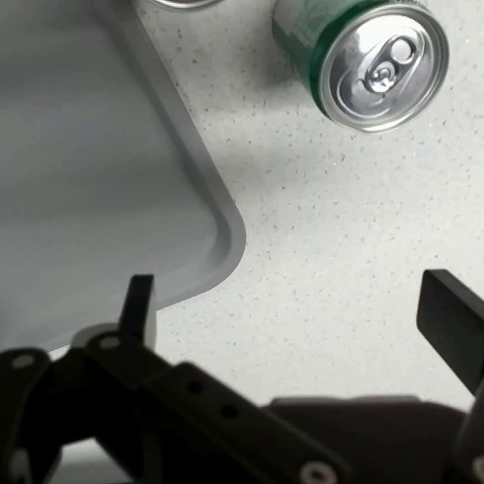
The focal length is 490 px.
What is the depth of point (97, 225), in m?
0.37
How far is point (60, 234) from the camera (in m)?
0.37
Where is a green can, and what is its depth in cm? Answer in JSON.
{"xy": [366, 46], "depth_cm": 19.8}
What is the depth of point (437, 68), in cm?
20.5
